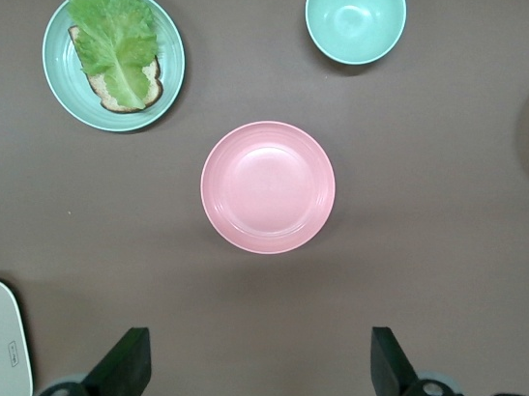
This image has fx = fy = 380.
**Estimate how much forward motion is left before the fingertips come level with the pink plate @ 268,187. Give it in millimeters. Roughly is fine.**
416 mm

